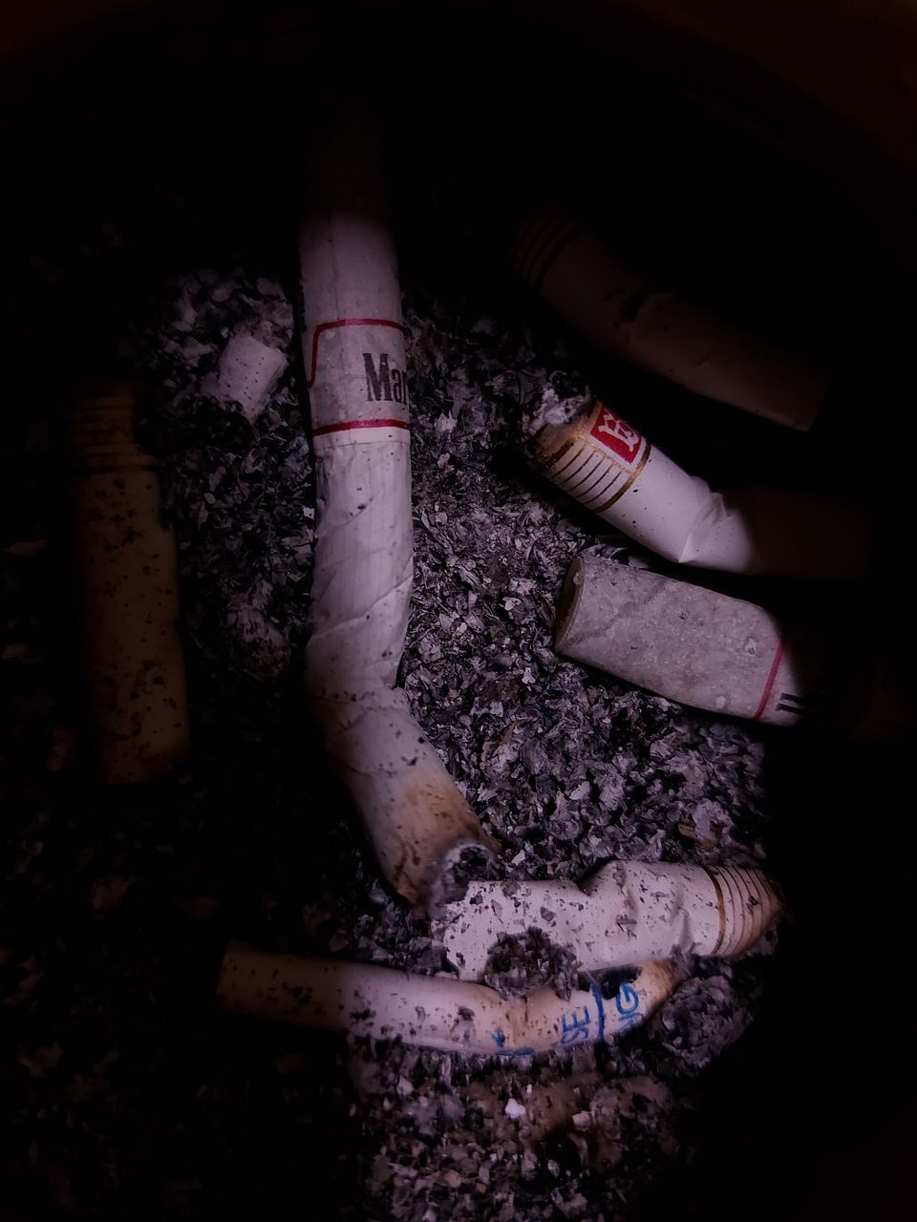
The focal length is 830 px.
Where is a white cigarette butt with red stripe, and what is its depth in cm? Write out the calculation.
Position in the image: (367, 527)
Opposite edges: (336, 130), (410, 899)
Size in the image = √((410 - 336)² + (899 - 130)²) = 773 px
Actual size ≈ 6.3 cm
Depth = focal length · actual size / size in the image = 830 · 6.3 / 773 = 6.8 cm
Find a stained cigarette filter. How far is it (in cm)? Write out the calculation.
Position in the image: (433, 1006)
Opposite edges: (221, 987), (646, 1017)
Size in the image = √((646 - 221)² + (1017 - 987)²) = 426 px
Actual size ≈ 3.4 cm
Depth = focal length · actual size / size in the image = 830 · 3.4 / 426 = 6.6 cm
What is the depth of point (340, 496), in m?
0.068
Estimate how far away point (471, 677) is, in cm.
7.9
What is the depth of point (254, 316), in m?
0.071
